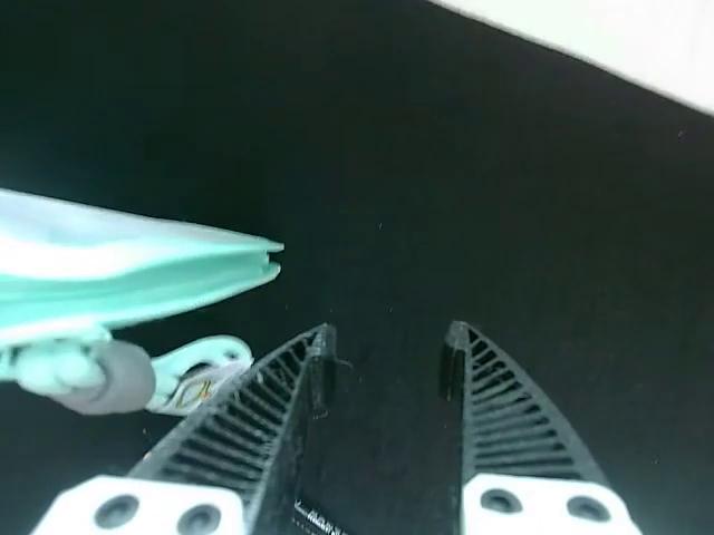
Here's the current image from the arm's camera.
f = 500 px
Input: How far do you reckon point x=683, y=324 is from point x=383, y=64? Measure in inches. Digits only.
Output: 10.0
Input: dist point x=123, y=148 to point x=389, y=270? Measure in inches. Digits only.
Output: 7.3
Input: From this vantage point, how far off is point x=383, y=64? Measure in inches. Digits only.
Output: 13.5
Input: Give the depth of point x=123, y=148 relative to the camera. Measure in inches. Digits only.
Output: 12.5
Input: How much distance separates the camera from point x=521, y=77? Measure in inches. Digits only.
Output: 13.6
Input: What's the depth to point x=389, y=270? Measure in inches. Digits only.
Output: 12.0
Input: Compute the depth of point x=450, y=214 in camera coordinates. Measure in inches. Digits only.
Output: 12.5
